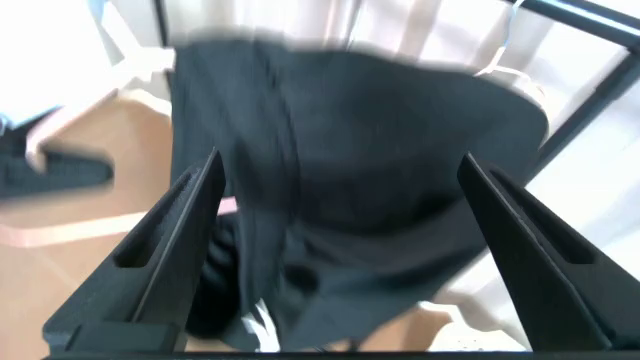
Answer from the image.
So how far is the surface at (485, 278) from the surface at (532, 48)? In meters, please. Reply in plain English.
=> The distance from the surface at (485, 278) to the surface at (532, 48) is 0.829 meters.
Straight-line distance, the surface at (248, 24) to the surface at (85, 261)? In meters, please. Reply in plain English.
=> Straight-line distance, the surface at (248, 24) to the surface at (85, 261): 1.066 meters.
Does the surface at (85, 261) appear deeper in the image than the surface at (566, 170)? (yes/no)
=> yes
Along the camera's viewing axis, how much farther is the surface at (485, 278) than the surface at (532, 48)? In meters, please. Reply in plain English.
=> The surface at (485, 278) is more remote from the camera than the surface at (532, 48) by 0.496 meters.
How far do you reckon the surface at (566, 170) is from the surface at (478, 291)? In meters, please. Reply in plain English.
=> The 3D distance between the surface at (566, 170) and the surface at (478, 291) comes to 0.636 meters.
